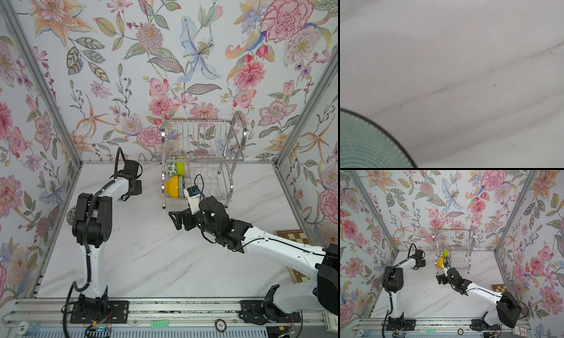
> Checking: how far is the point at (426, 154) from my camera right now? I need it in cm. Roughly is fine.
~13 cm
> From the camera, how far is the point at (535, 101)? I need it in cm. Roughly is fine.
~14 cm
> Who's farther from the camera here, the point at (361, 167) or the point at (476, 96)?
the point at (476, 96)
